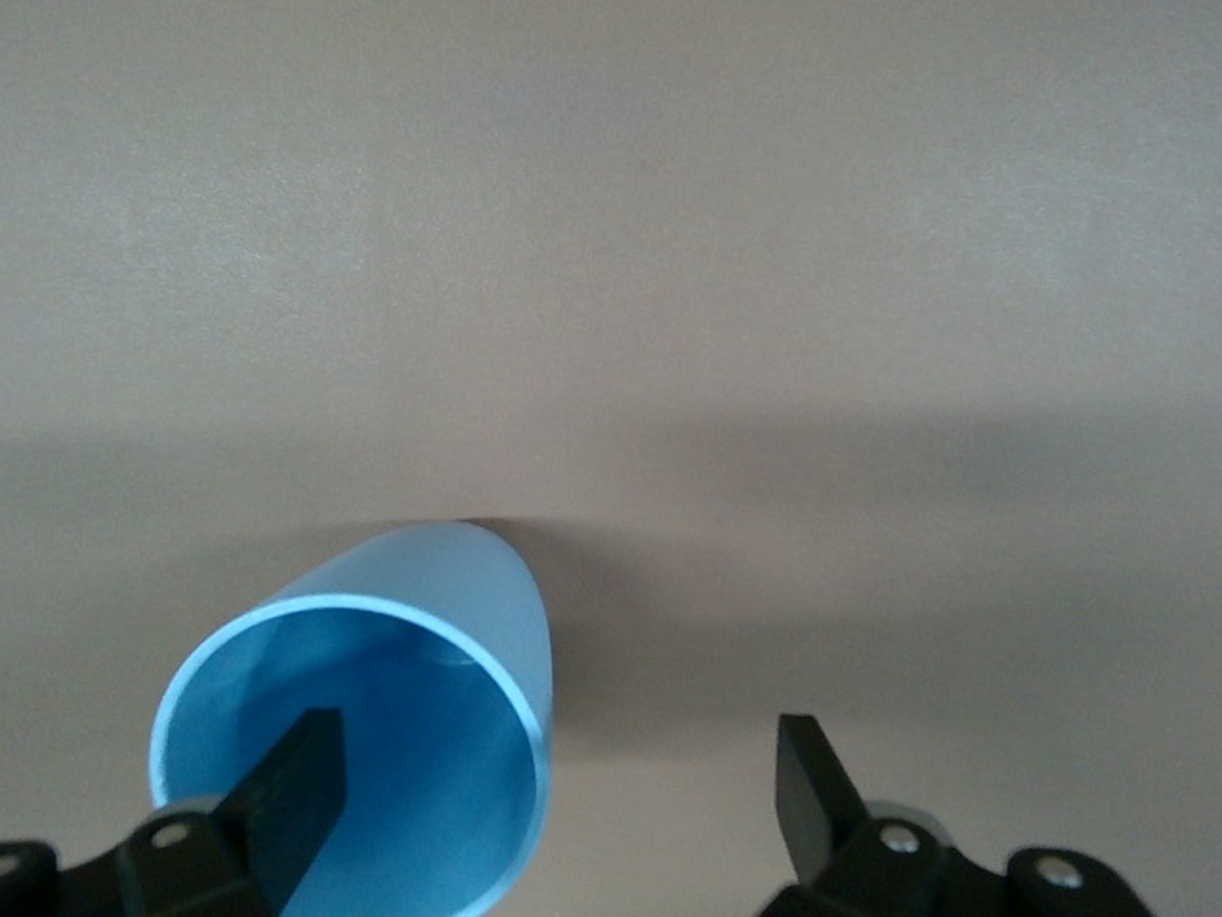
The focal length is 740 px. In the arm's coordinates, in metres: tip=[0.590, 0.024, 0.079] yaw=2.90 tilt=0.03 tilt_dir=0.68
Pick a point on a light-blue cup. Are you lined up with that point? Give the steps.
Light-blue cup: pixel (464, 791)
Spot straight below the gripper: (567, 730)
Gap right in the picture ≈ -0.030 m
Gap up in the picture ≈ -0.030 m
Picture right, in the arm's axes = (cos(yaw), sin(yaw)) = (cos(2.90), sin(2.90)) = (-0.971, 0.239)
Picture up, in the arm's axes = (-sin(yaw), cos(yaw)) = (-0.239, -0.971)
Move = gap right × picture right + gap up × picture up = -0.030 × (-0.971, 0.239) + (-0.030) × (-0.239, -0.971) = (0.036, 0.022) m
New position = tip + move = (0.590, 0.024) + (0.036, 0.022) = (0.626, 0.046) m
Distance to move = √(0.036² + 0.022²) = 0.042 m
Lined up (within 0.02 m)? 0.042 ≥ 0.02, so no
